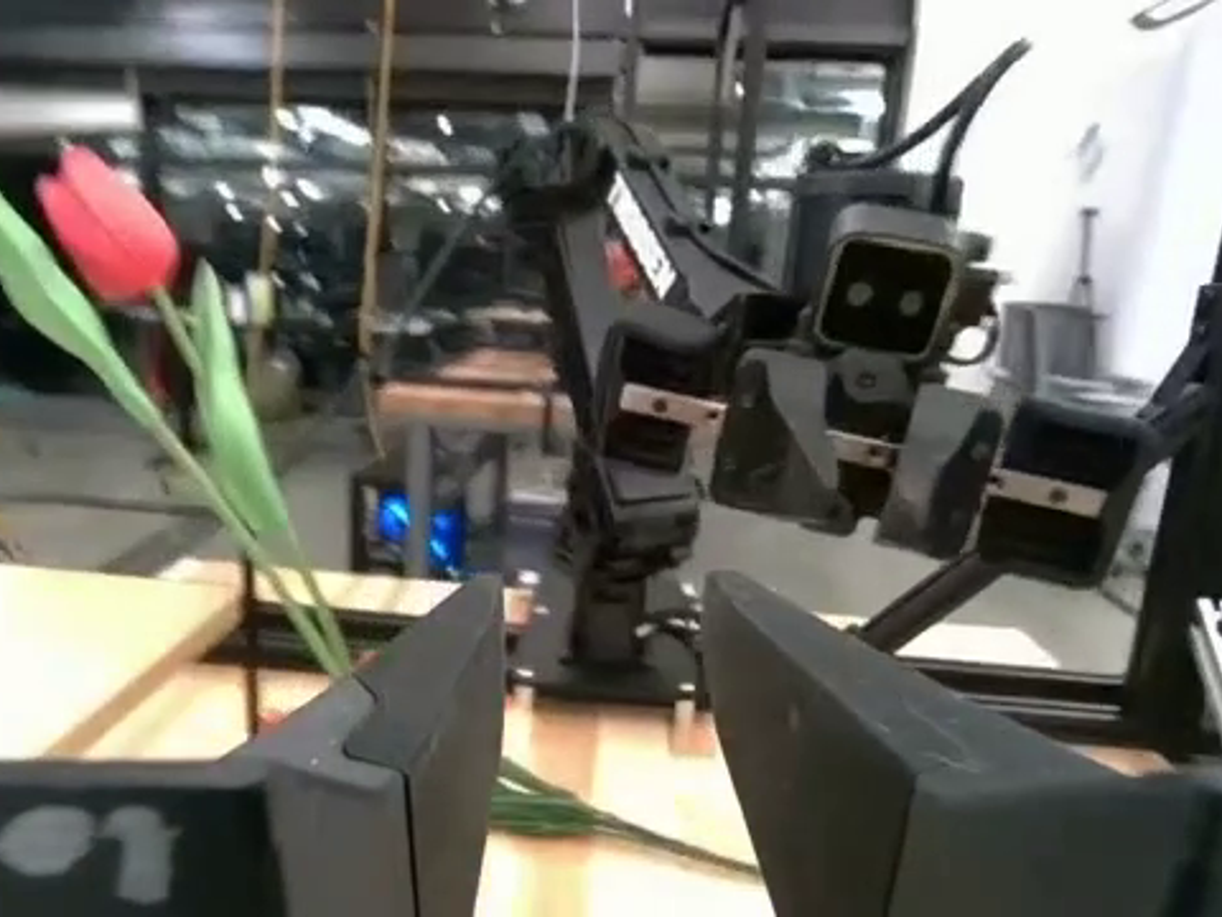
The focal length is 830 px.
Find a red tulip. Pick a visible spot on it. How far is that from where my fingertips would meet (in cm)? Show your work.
Where the fingertips would meet: pixel (613, 610), depth ≈ 11.0 cm
Red tulip: pixel (115, 238), depth ≈ 26.1 cm
Ahead = object depth - fingertip depth = 26.1 - 11.0 = 15.1 cm
Right of the fingertips ≈ -14.4 cm
Down from the fingertips ≈ -9.2 cm
Distance = sqrt(ahead^2 + right^2 + down^2) = sqrt(15.1^2 + (-14.4)^2 + (-9.2)^2) = 22.8 cm
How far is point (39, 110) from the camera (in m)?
4.295
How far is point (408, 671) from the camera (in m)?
0.075
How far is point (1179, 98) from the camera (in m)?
3.484
